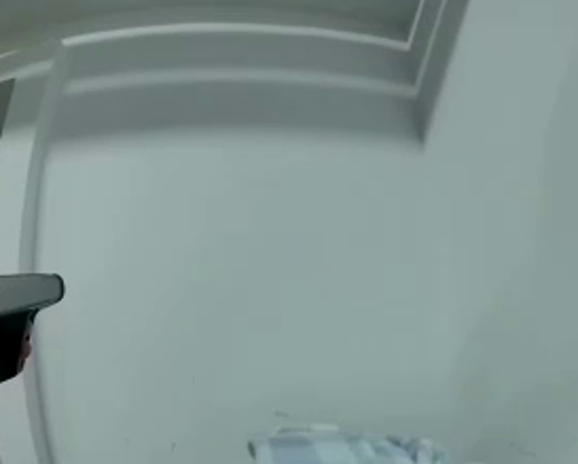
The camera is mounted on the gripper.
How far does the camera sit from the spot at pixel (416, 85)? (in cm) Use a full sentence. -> The depth of the spot at pixel (416, 85) is 91.7 centimetres.
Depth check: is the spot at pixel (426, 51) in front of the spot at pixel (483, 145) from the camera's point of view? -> No.
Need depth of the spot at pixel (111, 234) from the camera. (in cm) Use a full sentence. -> The spot at pixel (111, 234) sits 70.8 centimetres from the camera.
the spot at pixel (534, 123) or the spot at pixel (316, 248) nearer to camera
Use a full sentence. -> For the spot at pixel (534, 123) versus the spot at pixel (316, 248), closer to the camera is the spot at pixel (534, 123).
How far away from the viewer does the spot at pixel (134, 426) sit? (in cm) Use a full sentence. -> Relative to the camera, the spot at pixel (134, 426) sits at a depth of 58.3 centimetres.
